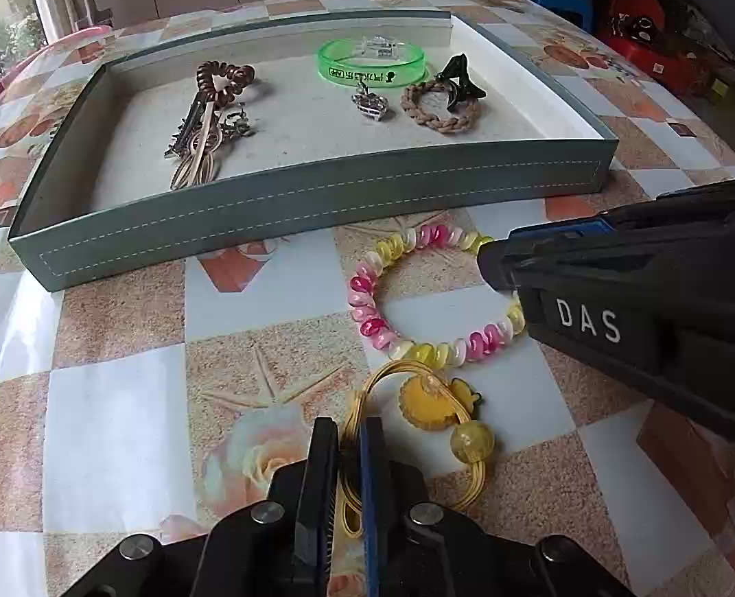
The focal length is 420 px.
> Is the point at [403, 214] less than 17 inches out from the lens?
yes
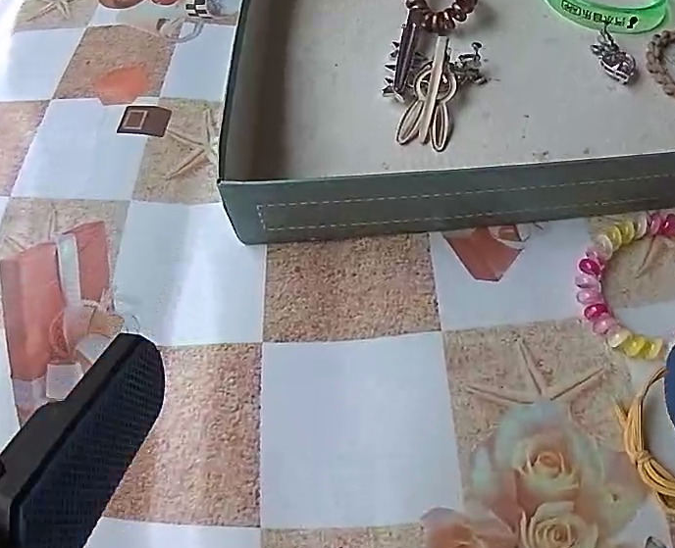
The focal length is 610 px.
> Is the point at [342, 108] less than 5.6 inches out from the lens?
no
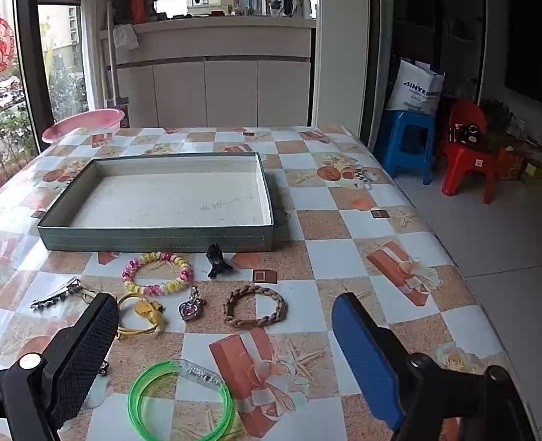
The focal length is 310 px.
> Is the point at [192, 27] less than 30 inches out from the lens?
no
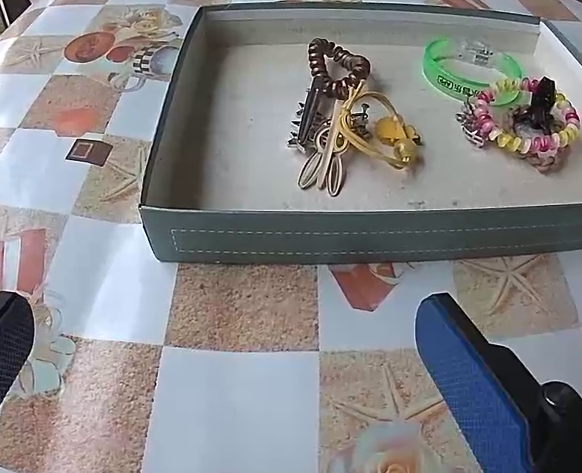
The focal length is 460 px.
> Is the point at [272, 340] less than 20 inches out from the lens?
yes
